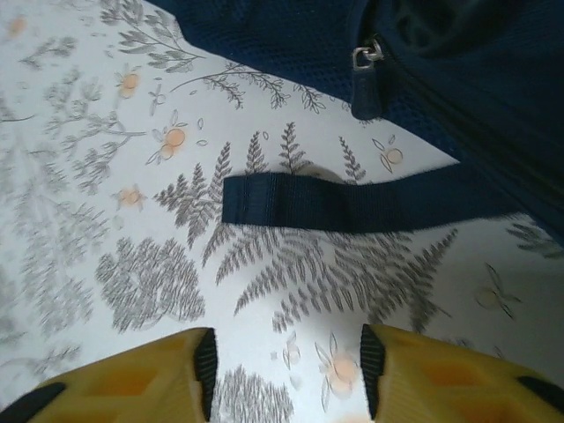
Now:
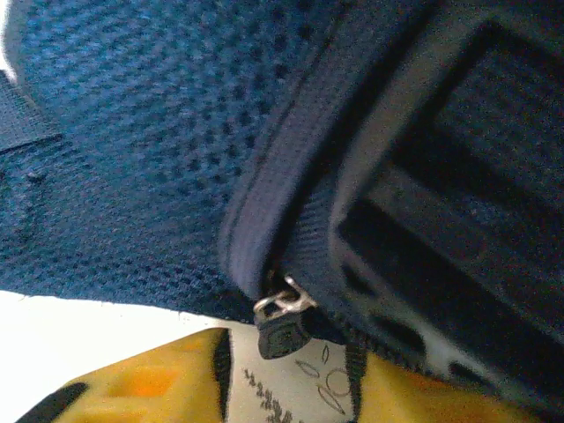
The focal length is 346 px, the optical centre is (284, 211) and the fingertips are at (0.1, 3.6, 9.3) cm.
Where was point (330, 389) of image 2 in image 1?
[387, 158]
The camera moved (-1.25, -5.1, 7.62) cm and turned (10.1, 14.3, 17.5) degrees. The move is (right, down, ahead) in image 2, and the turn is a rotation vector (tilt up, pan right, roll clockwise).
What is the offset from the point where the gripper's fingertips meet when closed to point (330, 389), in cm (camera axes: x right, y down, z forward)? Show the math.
In image 1: (387, 158)
Lens distortion: small
Corrected for the turn = (387, 158) rotated by (-10.1, -14.3, -17.5) degrees = (288, 205)
Disparity in y = 205 - 389 = -184 px
Pixels from centre = 205 - 211 = -6 px
Depth = (focal length * move down - pixels from centre * move ahead) / disparity = (346 * (-5.1) - (-6) * 7.62) / (-184) = (-1764.6 - (-45.72)) / (-184) = -1718.88 / (-184) = 9.3 cm
Right of the camera = (x - centre x) * depth / focal length = (330 - 284) * 9.3 / 346 = 1.2 cm
Down from the camera = (y - centre y) * depth / focal length = (389 - 211) * 9.3 / 346 = 4.8 cm
From the fingertips = (right, down, depth) - fingertips = (1.2, 4.8, 9.3) - (0.1, 3.6, 9.3) = (1.1, 1.2, 0.0) cm
Between the fingers? maybe
